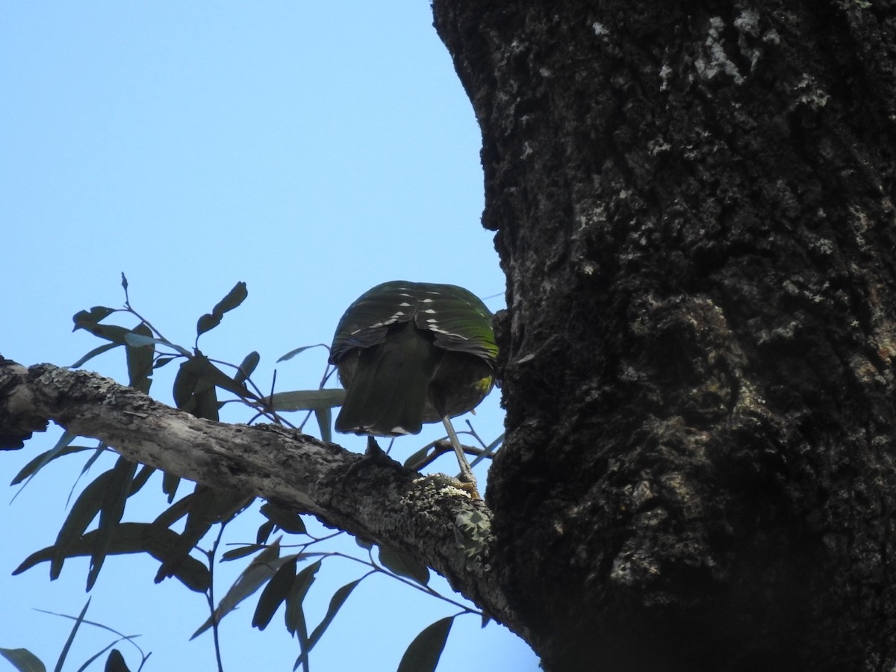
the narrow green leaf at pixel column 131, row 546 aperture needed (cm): 2
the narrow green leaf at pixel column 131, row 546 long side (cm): 14
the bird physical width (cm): 16
